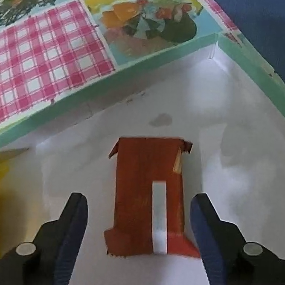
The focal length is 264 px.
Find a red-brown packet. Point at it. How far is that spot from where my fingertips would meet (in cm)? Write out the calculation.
Where the fingertips would meet: at (138, 202), depth ≈ 12.9 cm
Red-brown packet: at (148, 196), depth ≈ 15.3 cm
Ahead = object depth − fingertip depth = 15.3 − 12.9 = 2.4 cm
Right of the fingertips ≈ 0.6 cm
Down from the fingertips ≈ 0.3 cm
Straight-line distance = √(ahead² + right² + down²) = √(2.4² + 0.6² + 0.3²) = 2.5 cm
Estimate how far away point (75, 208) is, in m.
0.100
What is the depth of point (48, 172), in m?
0.192
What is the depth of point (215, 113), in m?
0.203
